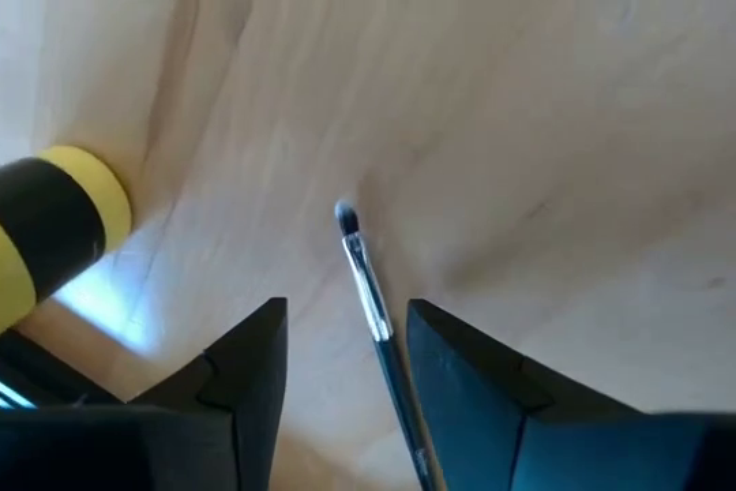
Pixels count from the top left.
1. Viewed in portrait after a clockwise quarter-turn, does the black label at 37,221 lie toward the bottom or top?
top
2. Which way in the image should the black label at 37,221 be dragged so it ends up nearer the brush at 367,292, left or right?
right
